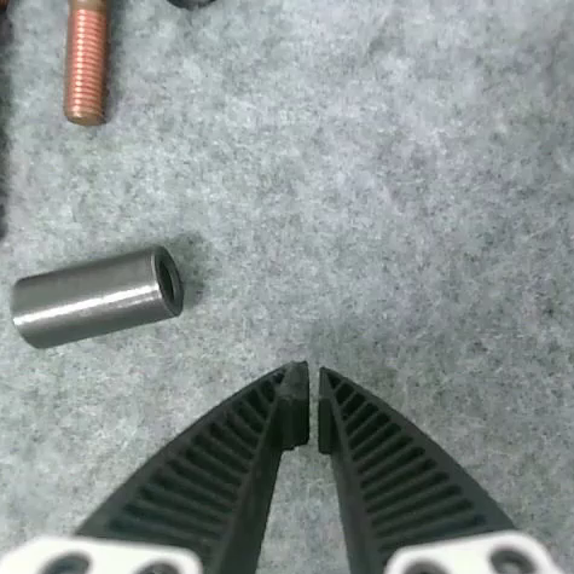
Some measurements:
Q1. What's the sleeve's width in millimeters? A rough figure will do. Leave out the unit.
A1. 17

